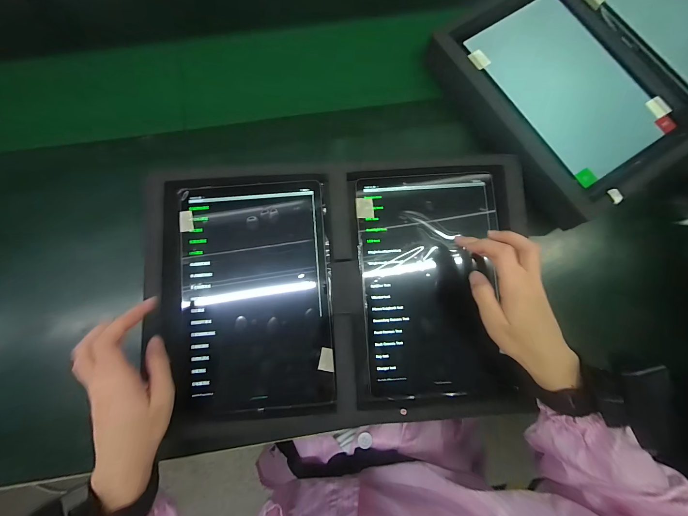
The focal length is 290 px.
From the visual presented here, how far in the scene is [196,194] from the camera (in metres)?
0.346

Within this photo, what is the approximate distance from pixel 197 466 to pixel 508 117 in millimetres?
1291

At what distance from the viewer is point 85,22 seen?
0.627m

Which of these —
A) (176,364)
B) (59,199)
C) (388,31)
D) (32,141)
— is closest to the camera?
(176,364)

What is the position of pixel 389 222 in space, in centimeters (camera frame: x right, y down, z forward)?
(5.5, -4.2, 34.9)

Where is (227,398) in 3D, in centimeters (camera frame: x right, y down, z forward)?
(-12.9, 15.6, 32.3)

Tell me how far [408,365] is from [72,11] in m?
0.937

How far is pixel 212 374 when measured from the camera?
1.073ft

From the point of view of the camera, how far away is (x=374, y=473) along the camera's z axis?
0.316 meters

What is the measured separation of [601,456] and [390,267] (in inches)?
9.68

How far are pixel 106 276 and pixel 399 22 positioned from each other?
0.856 meters

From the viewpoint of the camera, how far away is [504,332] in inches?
10.27

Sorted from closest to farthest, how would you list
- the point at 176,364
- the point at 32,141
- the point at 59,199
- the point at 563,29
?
the point at 176,364
the point at 563,29
the point at 32,141
the point at 59,199

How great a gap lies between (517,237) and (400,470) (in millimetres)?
266

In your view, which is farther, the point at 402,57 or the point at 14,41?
the point at 14,41

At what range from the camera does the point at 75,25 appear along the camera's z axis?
615 millimetres

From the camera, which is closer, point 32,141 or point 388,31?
point 388,31

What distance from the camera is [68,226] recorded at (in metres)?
0.620

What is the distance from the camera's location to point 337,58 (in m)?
0.484

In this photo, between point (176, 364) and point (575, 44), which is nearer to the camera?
point (176, 364)

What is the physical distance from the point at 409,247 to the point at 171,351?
0.293 meters

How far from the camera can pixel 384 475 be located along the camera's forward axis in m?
0.305

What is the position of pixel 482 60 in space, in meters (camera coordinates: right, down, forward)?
(0.175, -0.247, 0.364)
